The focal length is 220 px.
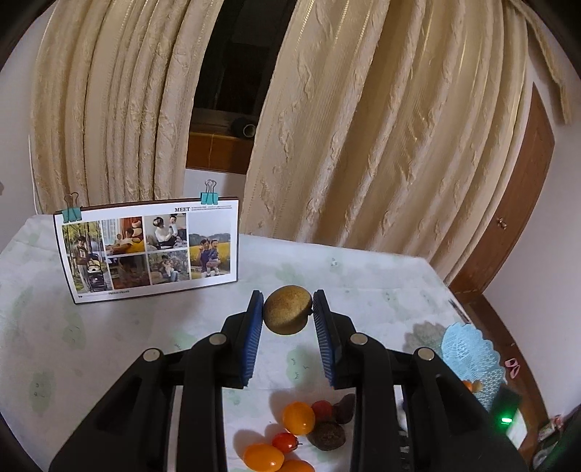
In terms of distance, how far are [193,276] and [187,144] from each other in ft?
1.284

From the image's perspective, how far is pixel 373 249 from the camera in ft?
2.552

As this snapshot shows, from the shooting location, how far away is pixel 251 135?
589 millimetres

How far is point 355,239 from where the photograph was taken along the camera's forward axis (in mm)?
812

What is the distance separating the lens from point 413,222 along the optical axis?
2.706 feet

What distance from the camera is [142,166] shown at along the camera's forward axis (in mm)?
459

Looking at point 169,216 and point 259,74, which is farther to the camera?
point 259,74

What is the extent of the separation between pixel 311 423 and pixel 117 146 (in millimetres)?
660

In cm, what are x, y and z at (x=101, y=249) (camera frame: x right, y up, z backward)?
(-26.0, -1.4, -23.0)

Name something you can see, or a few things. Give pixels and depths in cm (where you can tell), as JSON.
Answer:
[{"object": "kiwi", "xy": [287, 314], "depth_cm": 10.8}, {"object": "worktop", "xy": [363, 290], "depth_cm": 44.2}, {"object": "blue basket", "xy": [468, 357]}]

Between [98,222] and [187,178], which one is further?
[187,178]

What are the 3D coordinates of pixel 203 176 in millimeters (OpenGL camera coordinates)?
(-266, 198, -647)

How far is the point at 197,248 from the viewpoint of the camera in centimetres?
31.7

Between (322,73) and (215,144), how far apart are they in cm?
36.5

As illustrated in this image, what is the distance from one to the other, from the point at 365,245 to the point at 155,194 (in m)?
0.718

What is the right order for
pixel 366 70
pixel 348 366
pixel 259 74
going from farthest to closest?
pixel 259 74 → pixel 366 70 → pixel 348 366

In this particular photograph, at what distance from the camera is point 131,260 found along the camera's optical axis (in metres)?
0.261

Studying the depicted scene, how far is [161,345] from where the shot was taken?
0.237 meters
